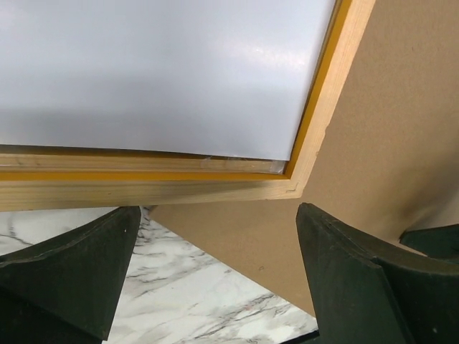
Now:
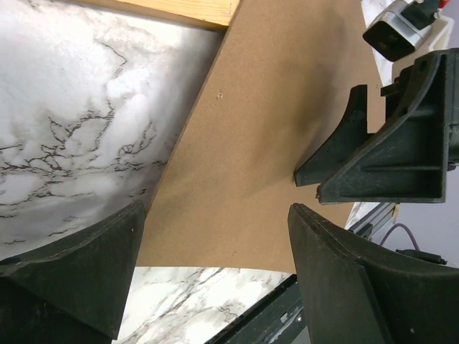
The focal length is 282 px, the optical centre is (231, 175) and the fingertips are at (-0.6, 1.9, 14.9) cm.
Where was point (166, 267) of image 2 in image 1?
[208, 305]
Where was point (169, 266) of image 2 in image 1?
[211, 305]
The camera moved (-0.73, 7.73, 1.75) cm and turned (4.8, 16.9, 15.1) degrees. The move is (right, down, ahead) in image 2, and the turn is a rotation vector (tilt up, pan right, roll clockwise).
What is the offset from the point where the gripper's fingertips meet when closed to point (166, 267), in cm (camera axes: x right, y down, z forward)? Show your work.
In image 1: (208, 305)
Lens distortion: small
Corrected for the turn = (208, 305) rotated by (-4.8, -16.9, -15.1) degrees = (160, 356)
Shift in y = 356 - 267 = 89 px
Pixels from centre = 356 - 175 = 181 px
Depth = (focal length * move down - pixels from centre * move ahead) / shift = (282 * 7.73 - 181 * 1.75) / 89 = (2179.86 - 316.75) / 89 = 1863.11 / 89 = 20.9 cm
Right of the camera = (x - centre x) * depth / focal length = (166 - 231) * 20.9 / 282 = -4.8 cm
Down from the camera = (y - centre y) * depth / focal length = (267 - 175) * 20.9 / 282 = 6.8 cm
Offset = (right, down, depth) - fingertips = (-4.8, 6.8, 20.9) - (-0.6, 1.9, 14.9) = (-4.2, 4.9, 6.0) cm
Between the fingers? no
